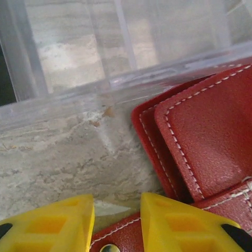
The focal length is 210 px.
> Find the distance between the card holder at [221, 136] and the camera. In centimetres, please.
7.9
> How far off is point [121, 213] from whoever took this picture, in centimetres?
9.6
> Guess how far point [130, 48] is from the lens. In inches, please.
3.5
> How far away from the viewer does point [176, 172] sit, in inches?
3.3
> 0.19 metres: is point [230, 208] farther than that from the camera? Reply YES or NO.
NO.
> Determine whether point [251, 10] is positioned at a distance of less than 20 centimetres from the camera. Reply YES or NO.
YES.
